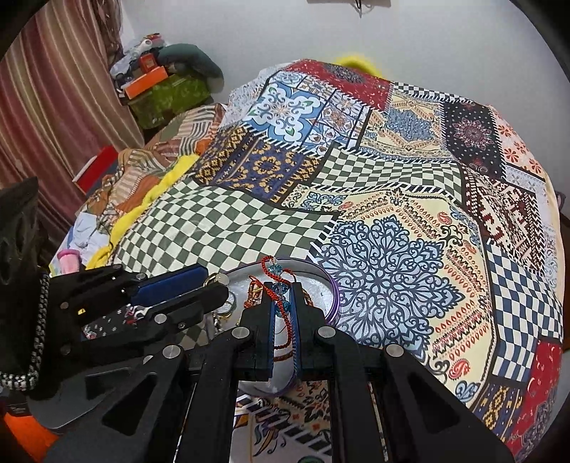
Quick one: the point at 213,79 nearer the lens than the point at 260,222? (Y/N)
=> N
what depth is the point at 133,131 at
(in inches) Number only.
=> 50
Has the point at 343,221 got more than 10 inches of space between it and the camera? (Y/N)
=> N
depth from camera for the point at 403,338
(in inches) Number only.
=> 5
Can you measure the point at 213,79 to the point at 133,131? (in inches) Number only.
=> 28
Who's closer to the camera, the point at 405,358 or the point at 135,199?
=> point at 405,358
